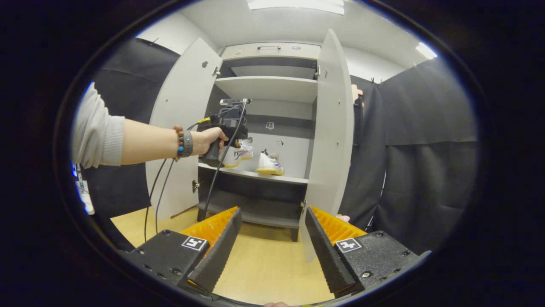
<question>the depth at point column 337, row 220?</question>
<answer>10.5 centimeters.</answer>
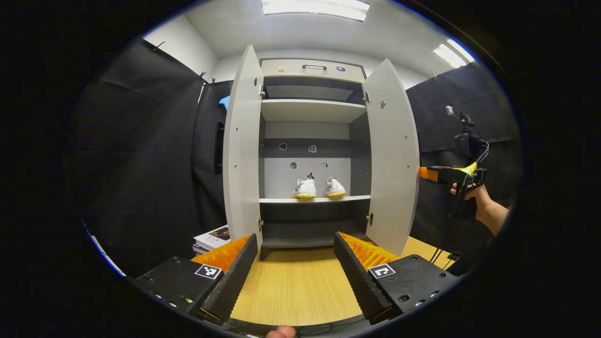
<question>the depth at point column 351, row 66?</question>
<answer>54.4 centimeters.</answer>
